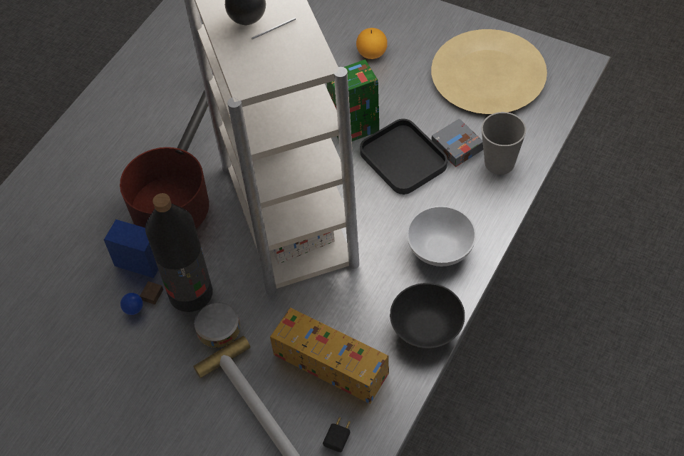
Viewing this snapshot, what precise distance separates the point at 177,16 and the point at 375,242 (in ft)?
2.665

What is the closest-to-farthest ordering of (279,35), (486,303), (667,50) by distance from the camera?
1. (279,35)
2. (486,303)
3. (667,50)

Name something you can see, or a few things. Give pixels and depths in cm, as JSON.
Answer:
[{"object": "can", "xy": [217, 325], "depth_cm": 203.3}, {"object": "plate", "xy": [489, 71], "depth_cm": 241.0}]

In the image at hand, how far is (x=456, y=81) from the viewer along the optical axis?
2397mm

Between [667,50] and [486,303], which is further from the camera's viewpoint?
[667,50]

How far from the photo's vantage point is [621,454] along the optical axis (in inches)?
108.45

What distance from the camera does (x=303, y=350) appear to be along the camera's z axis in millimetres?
1951

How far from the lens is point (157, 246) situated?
6.279 feet

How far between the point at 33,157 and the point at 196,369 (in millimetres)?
674

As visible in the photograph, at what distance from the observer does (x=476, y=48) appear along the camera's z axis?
2450 mm

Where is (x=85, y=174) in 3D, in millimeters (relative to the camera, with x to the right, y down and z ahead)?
(-552, -114, 2302)

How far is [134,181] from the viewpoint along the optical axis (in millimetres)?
2230

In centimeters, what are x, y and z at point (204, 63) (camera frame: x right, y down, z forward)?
(-25.9, -30.9, 201.1)

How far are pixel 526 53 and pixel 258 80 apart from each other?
94.3 centimetres

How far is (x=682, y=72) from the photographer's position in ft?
11.445

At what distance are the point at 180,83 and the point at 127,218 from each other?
384 millimetres

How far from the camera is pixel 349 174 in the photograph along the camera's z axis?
74.00 inches

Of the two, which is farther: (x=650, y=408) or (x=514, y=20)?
(x=514, y=20)
